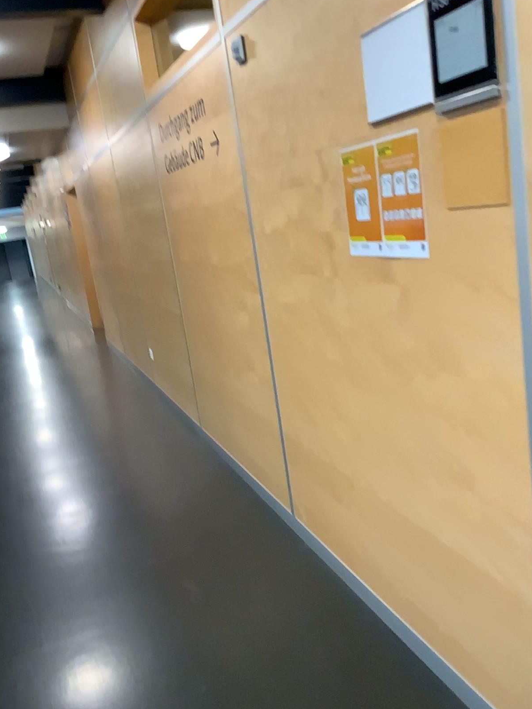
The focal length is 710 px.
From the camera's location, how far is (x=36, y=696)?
226cm

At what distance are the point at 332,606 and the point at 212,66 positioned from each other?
2.19 metres

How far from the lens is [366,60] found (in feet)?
5.72

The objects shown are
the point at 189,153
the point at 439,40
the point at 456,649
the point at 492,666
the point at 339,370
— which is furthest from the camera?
the point at 189,153

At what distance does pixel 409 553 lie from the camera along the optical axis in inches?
82.5

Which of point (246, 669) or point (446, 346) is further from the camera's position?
point (246, 669)

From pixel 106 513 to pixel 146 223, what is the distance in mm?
2090

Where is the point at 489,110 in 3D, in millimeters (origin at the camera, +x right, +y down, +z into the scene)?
(432, -472, 1356)

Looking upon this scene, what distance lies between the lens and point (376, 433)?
2151 mm

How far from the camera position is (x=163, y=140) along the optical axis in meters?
3.79

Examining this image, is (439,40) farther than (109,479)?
No

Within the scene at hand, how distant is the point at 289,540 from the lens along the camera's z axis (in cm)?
307

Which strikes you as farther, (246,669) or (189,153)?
(189,153)

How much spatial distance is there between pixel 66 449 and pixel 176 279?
1400 mm

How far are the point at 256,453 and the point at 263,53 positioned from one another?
5.98ft

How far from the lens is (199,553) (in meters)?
3.06

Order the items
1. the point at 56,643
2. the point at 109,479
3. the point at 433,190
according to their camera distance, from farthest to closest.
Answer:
1. the point at 109,479
2. the point at 56,643
3. the point at 433,190

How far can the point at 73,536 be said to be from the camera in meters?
3.43

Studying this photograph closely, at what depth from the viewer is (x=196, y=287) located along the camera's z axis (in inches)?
154

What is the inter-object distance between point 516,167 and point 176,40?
291cm

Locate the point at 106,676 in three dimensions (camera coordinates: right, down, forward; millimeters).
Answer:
(-516, 1043, 2304)

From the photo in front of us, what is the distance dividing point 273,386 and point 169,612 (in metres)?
0.97

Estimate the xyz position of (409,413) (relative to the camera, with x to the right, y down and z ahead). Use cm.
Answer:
(39, 16, 193)
